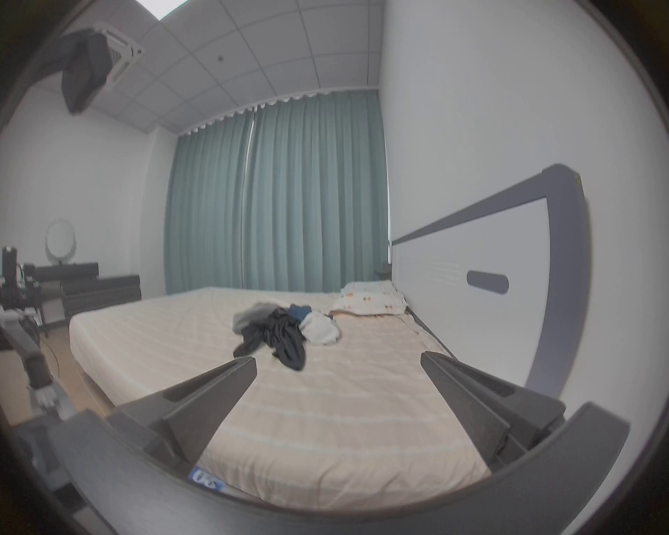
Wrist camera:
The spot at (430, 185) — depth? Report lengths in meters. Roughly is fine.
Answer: 0.66 m.
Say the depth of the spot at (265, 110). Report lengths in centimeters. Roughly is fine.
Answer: 191 cm.
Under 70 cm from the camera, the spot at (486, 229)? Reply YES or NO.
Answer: YES.
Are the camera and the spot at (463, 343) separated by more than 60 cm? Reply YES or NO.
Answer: NO.
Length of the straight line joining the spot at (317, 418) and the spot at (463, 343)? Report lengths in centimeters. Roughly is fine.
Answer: 42 cm.
